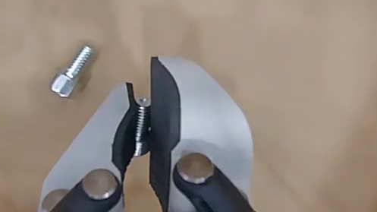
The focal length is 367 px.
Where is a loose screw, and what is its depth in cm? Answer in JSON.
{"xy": [71, 71], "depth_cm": 14.7}
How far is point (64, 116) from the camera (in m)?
0.163
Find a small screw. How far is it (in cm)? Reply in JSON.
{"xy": [139, 132], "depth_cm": 11.1}
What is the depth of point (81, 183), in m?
0.082
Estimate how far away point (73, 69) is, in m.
0.148
